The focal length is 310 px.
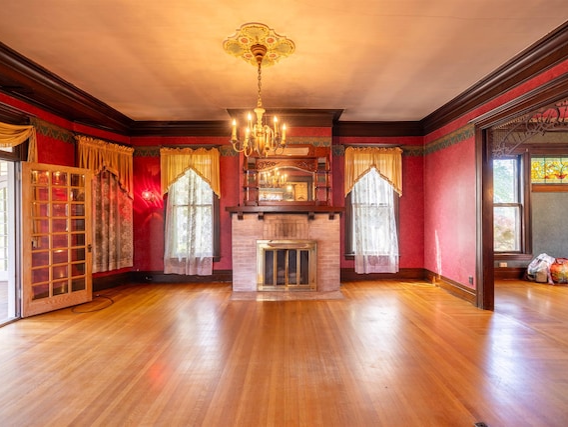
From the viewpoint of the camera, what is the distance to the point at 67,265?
15.1ft

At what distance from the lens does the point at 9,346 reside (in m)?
3.22

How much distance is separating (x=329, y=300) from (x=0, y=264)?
21.0ft

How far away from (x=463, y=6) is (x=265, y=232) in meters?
3.92

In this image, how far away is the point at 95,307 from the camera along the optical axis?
4.53m

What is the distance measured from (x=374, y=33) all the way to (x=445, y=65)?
122 cm

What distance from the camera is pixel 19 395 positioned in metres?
2.35

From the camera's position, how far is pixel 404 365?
2701mm

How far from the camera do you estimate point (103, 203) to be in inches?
217

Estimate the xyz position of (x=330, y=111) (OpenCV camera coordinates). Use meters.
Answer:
(0.79, -1.71, 5.26)

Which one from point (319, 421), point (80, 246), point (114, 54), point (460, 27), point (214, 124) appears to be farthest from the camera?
point (214, 124)

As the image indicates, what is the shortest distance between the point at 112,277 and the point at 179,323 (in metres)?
2.66

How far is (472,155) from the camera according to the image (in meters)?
4.53

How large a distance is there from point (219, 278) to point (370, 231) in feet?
10.1

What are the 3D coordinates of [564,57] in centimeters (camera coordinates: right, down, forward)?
(269, -149, 294)

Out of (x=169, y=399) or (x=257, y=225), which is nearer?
(x=169, y=399)

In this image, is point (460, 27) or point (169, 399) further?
point (460, 27)

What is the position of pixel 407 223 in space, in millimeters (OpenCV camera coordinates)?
(2455, 197, 6156)

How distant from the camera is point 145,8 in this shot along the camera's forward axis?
8.64 ft

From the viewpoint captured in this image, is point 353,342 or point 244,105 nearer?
point 353,342

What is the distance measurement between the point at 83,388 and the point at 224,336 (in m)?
1.31

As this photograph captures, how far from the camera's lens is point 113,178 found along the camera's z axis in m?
5.72

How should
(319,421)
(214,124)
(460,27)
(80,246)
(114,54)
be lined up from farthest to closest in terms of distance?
1. (214,124)
2. (80,246)
3. (114,54)
4. (460,27)
5. (319,421)
